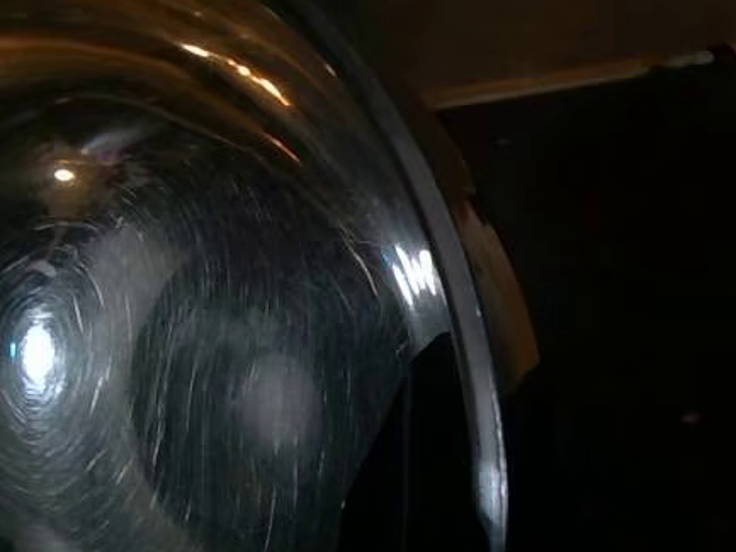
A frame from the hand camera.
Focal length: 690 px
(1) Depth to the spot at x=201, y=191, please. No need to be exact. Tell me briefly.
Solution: Seen from the camera, the spot at x=201, y=191 lies at a depth of 0.14m.
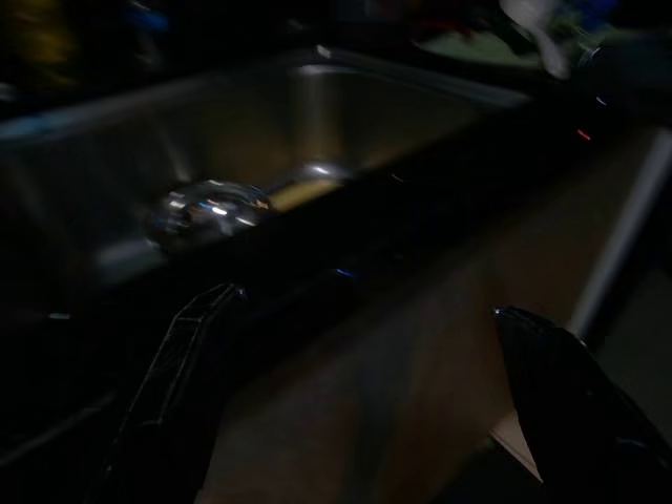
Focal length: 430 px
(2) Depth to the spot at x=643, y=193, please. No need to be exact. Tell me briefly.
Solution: Seen from the camera, the spot at x=643, y=193 lies at a depth of 0.69m.
